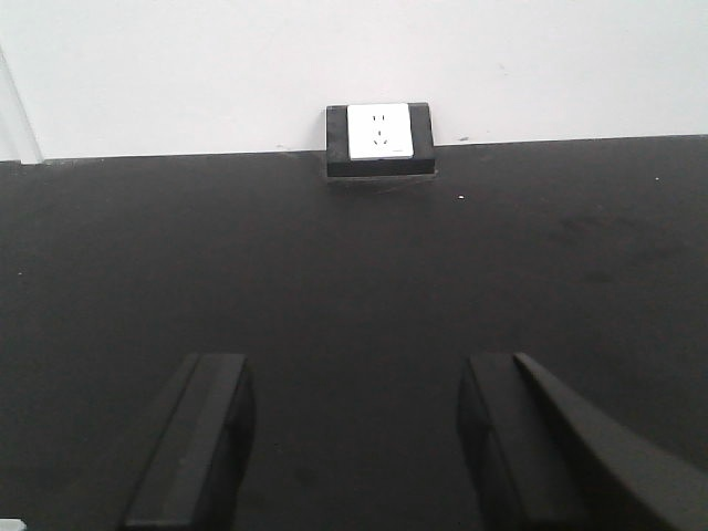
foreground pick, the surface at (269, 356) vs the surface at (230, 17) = the surface at (269, 356)
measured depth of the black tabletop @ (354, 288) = 55 cm
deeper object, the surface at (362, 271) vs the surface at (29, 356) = the surface at (362, 271)
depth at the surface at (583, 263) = 57 cm
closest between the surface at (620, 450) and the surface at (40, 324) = the surface at (620, 450)
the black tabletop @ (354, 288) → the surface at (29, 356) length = 30 cm
